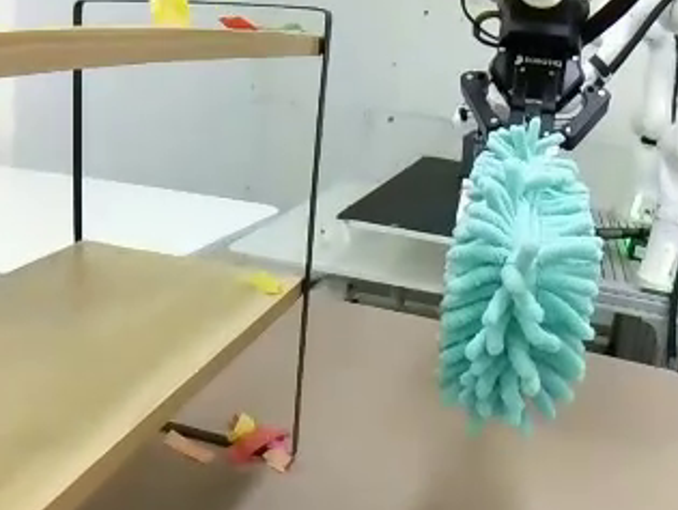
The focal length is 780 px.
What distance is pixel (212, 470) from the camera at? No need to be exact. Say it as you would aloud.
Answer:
Six hundred two millimetres.
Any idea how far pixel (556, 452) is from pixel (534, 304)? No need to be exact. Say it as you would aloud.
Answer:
Four hundred thirty-nine millimetres.
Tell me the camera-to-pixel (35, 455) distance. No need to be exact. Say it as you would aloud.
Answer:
Three hundred sixteen millimetres.
